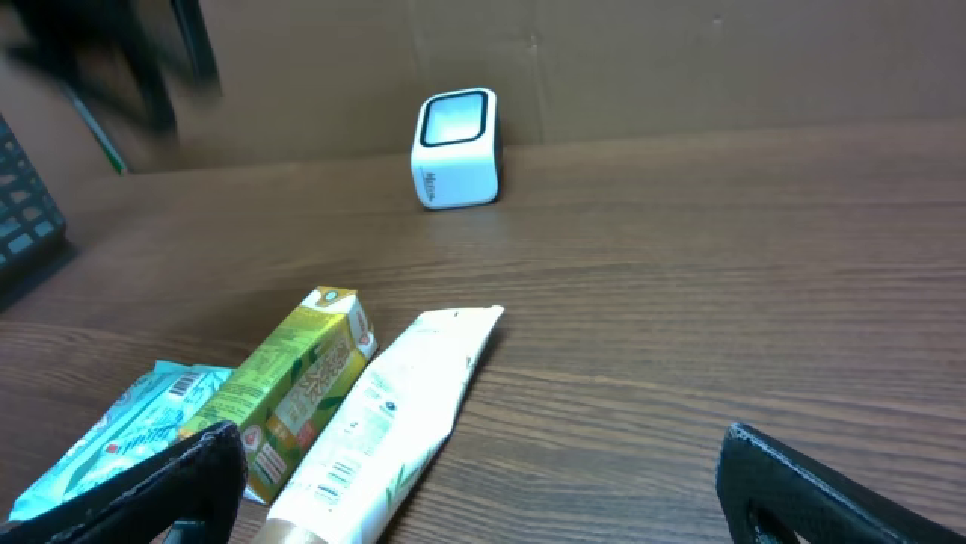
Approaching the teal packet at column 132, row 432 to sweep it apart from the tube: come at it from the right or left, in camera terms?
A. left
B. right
B
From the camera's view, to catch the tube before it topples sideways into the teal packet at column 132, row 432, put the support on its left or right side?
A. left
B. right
A
